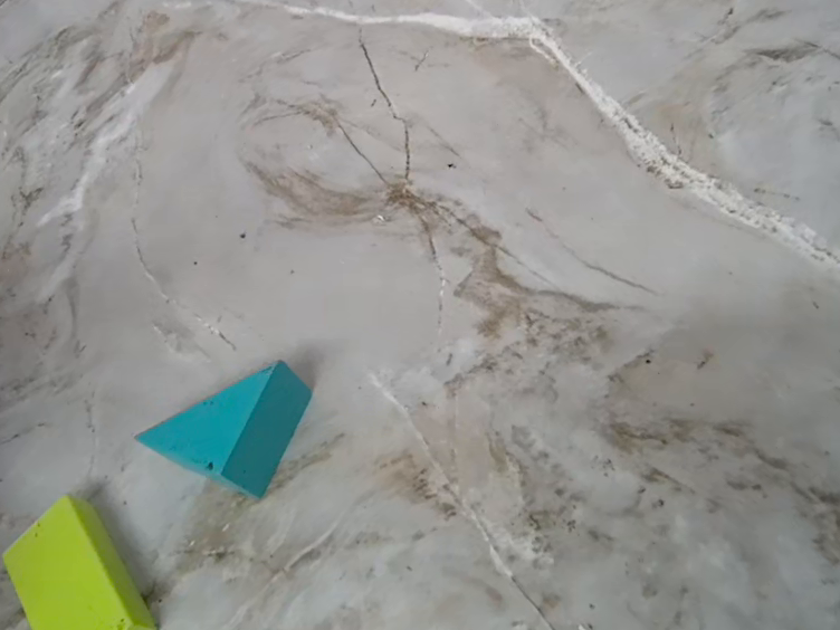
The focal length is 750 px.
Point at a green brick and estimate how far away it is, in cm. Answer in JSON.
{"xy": [85, 609], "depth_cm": 25.0}
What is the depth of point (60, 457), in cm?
30.3
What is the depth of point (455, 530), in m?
0.245
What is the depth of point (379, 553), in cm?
24.8
